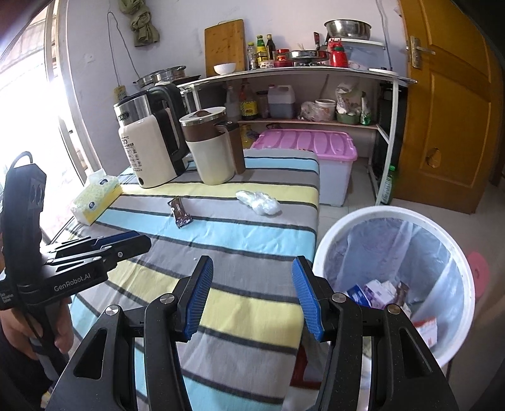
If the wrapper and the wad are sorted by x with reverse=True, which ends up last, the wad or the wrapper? the wrapper
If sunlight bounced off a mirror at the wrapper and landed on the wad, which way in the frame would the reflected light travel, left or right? right
